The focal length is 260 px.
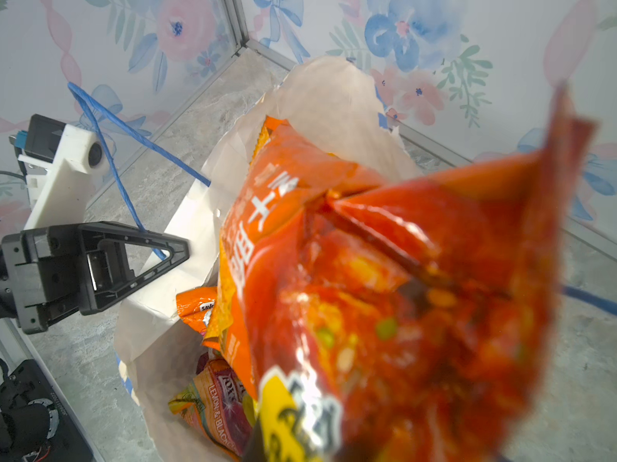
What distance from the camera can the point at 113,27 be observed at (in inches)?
16.73

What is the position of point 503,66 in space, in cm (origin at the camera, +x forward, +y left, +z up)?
(37.6, -26.0, 20.9)

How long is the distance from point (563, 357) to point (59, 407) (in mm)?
755

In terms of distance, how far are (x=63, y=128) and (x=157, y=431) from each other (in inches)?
8.66

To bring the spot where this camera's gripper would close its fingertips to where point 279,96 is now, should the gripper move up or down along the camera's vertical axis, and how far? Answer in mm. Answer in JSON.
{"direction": "up", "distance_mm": 158}

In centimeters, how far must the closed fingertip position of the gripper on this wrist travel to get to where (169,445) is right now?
14.1

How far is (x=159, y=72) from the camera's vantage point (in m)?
0.534

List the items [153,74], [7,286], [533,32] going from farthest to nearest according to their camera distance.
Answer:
[153,74] > [533,32] > [7,286]

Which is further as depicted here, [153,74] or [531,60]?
[153,74]

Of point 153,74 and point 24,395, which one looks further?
point 153,74

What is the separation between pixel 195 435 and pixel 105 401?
1.039ft

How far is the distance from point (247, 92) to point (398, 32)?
12.24 inches

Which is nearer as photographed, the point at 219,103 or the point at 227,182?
the point at 227,182

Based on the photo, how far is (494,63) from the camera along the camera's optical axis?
1.245 ft

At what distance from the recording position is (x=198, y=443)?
7.56 inches

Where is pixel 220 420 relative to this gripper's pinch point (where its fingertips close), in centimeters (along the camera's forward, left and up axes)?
(10.9, 6.1, -9.3)

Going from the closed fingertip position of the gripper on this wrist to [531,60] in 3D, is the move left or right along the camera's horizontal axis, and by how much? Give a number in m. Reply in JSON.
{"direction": "right", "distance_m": 0.288}

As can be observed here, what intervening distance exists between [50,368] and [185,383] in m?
0.366

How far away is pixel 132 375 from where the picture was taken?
178 millimetres

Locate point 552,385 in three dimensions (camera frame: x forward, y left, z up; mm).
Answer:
(384, -328, -197)

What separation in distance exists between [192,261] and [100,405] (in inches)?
14.40

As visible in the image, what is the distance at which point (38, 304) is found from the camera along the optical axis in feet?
0.520

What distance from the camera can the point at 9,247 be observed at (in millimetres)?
152

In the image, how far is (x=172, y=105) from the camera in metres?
0.603

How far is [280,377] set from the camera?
58 millimetres

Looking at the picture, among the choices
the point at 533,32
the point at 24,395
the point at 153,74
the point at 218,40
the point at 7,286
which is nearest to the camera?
the point at 7,286

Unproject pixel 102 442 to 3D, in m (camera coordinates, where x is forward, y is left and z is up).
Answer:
(0.366, 0.315, -0.305)
